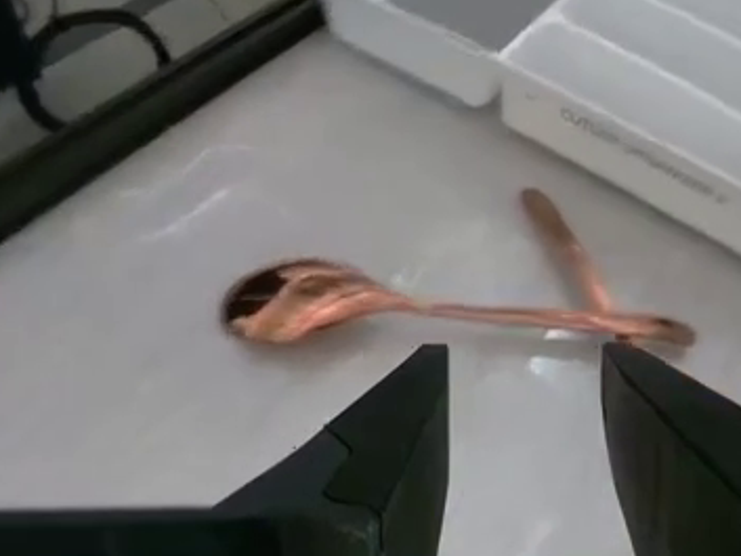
How far into the scene is the spoon at (307,294), counting from the camera (centimeters)? Reply in plain English. Estimated at 28.5cm.
Looking at the gripper, is the spoon at (307,294) off to its left or its right? Reply in plain English. left
